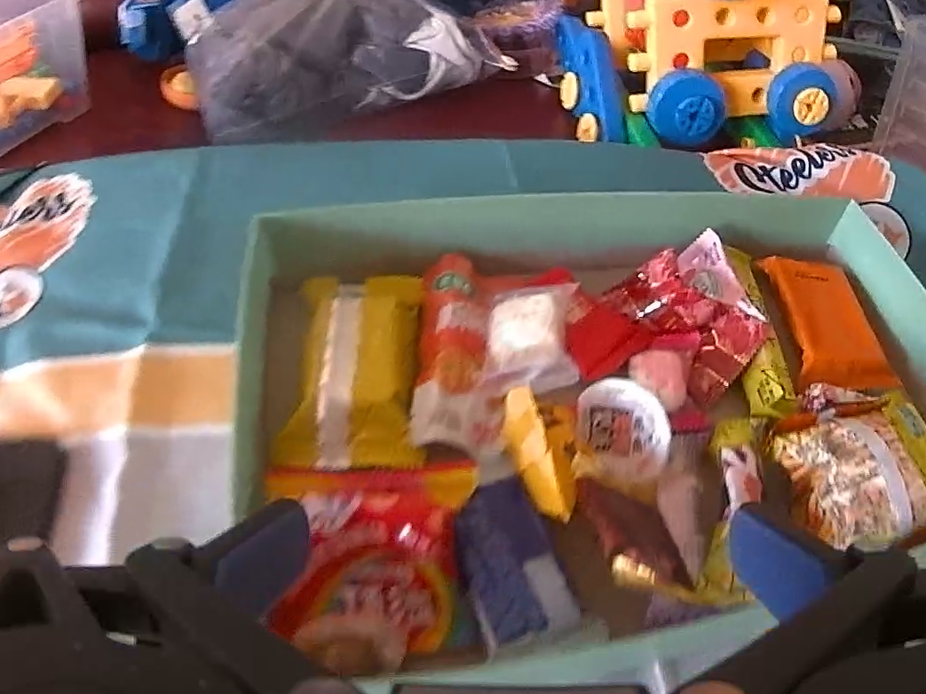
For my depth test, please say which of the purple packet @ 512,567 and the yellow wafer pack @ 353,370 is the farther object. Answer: yellow wafer pack
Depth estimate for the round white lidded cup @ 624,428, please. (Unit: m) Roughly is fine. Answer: 0.29
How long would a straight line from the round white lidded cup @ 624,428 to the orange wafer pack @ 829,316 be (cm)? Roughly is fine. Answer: 17
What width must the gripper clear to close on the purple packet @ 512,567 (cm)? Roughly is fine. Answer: 4
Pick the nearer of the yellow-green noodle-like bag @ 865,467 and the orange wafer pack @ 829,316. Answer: yellow-green noodle-like bag
